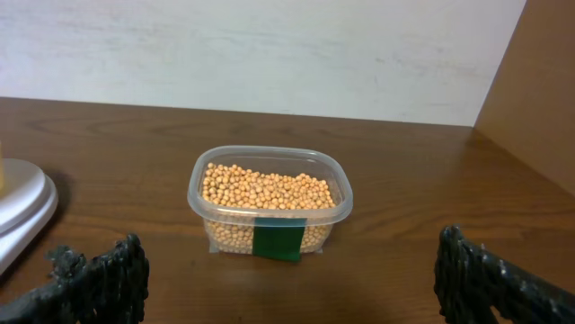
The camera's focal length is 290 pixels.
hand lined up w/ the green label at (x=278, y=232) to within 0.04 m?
no
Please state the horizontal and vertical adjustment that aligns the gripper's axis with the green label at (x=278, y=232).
left by 0.3 in and down by 4.0 in
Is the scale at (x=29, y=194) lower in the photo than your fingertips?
no
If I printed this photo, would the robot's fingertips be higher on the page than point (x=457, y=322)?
yes
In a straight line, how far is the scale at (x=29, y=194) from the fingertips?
12.6 in
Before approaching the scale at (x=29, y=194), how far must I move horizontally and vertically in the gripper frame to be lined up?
left by 10.1 in and down by 3.1 in
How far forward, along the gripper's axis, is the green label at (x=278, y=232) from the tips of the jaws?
5.7 in
